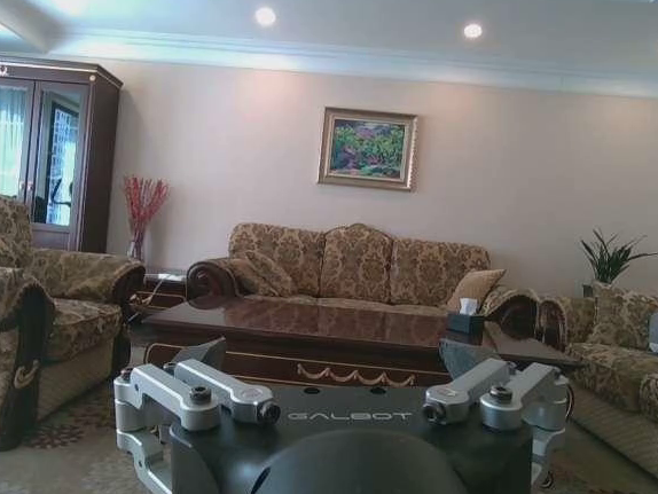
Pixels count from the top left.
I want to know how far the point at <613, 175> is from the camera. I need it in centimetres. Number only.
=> 372.9
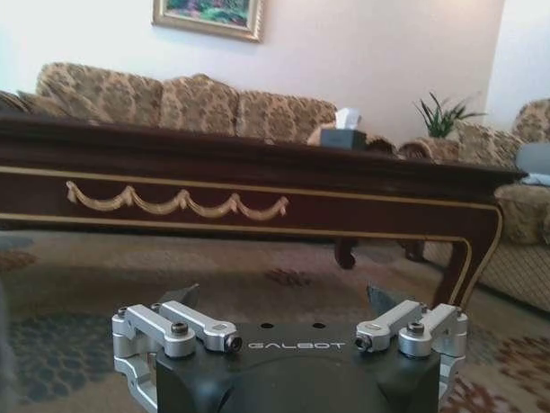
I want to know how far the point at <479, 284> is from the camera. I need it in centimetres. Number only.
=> 157.3
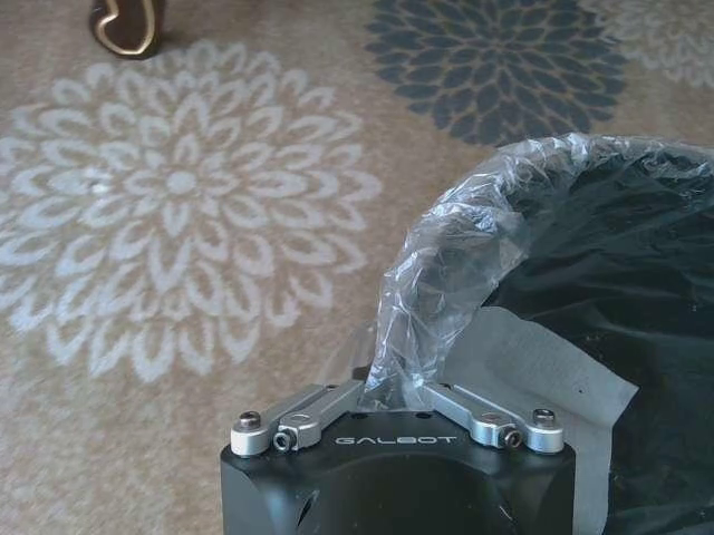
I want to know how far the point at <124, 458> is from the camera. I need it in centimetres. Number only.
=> 38.5
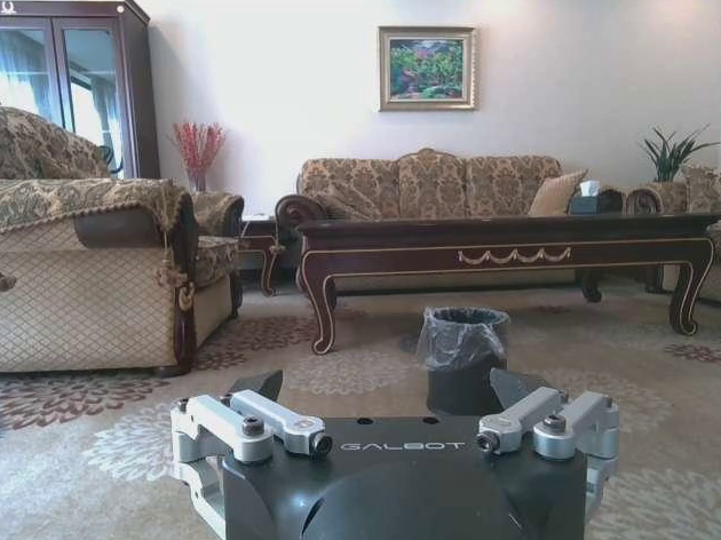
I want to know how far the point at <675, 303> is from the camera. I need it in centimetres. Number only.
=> 183.9
